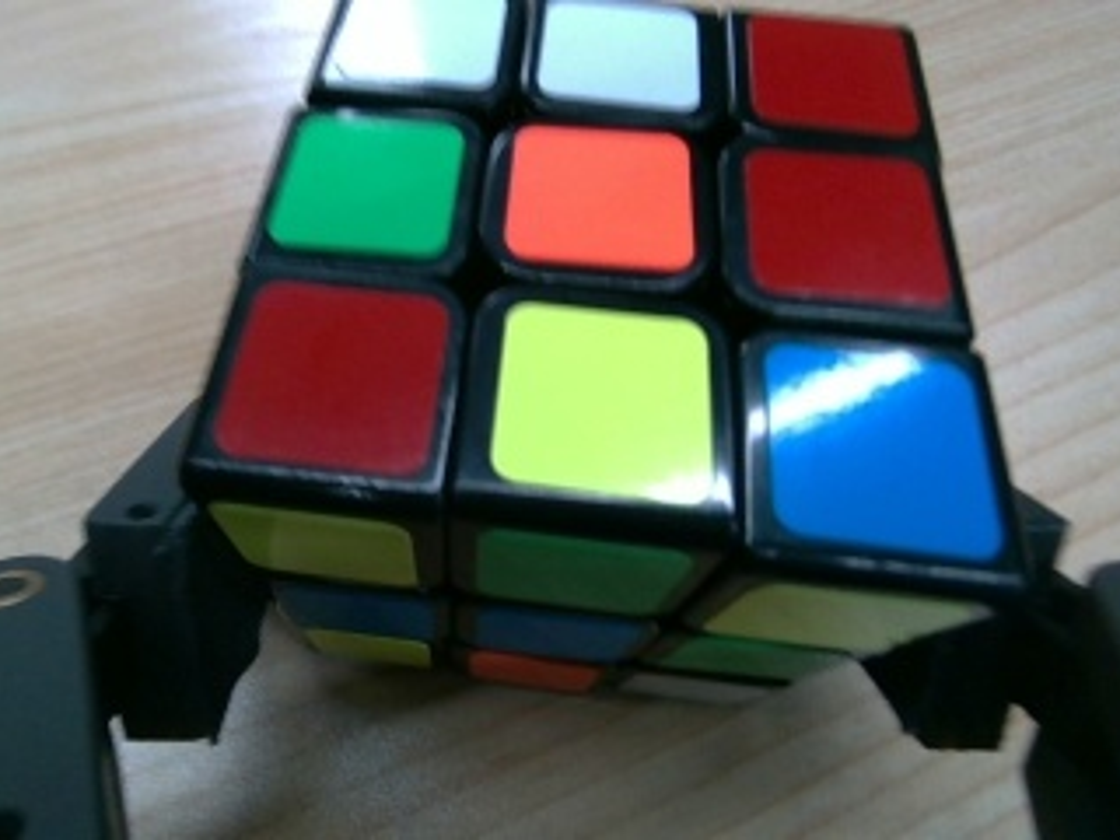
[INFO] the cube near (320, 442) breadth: 16 millimetres
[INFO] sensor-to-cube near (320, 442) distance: 49 millimetres
